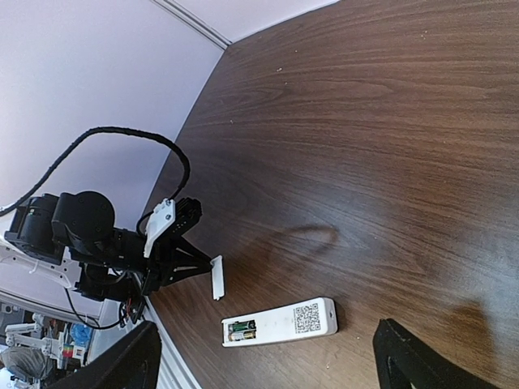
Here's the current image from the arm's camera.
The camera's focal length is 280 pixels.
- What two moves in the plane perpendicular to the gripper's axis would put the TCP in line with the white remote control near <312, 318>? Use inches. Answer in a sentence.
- To center the white remote control near <312, 318> on the tool axis, the gripper moves 1.7 in right and 4.4 in down.
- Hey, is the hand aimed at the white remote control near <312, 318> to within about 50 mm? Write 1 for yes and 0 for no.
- 0
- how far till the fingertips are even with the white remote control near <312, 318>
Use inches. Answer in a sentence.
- Moving straight along its axis, the tool tip reaches the level of the white remote control near <312, 318> after 4.1 in.
